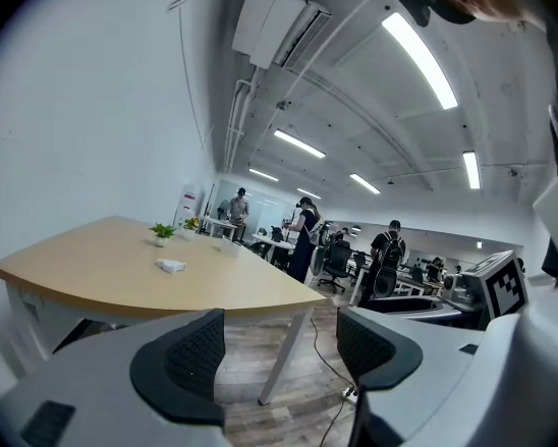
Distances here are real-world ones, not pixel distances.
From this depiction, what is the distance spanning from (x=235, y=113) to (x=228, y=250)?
9.561 ft

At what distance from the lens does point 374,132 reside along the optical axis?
3.056 m

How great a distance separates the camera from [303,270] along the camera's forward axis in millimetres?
2263

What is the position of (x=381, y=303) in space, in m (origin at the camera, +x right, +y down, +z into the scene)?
(0.154, 0.120, 0.187)

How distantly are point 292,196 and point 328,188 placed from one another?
159.3cm

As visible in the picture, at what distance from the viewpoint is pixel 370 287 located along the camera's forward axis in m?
2.180

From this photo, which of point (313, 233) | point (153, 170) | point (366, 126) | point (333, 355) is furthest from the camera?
point (366, 126)

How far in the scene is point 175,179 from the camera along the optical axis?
207.7 cm

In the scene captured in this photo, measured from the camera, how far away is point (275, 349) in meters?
1.142

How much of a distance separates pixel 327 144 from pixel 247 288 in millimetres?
4833

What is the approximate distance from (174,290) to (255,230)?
5073 mm

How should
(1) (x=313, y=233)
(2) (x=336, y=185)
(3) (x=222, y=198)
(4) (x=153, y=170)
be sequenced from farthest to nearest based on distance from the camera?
(2) (x=336, y=185) → (3) (x=222, y=198) → (1) (x=313, y=233) → (4) (x=153, y=170)

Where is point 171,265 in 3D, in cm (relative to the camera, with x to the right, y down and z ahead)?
(-34.7, 13.1, 42.8)

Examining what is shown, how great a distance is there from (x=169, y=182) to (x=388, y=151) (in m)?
4.913

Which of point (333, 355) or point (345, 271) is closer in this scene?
point (333, 355)

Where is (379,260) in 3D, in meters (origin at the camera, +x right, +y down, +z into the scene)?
(1.582, 0.565, 2.115)

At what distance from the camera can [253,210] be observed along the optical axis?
220.69 inches

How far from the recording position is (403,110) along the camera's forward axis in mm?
1923

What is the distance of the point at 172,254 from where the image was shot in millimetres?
578

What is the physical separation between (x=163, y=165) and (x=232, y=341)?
2.022 m

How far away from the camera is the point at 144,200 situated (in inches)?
50.98

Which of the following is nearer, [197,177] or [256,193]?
[197,177]

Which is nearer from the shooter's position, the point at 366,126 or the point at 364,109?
the point at 364,109
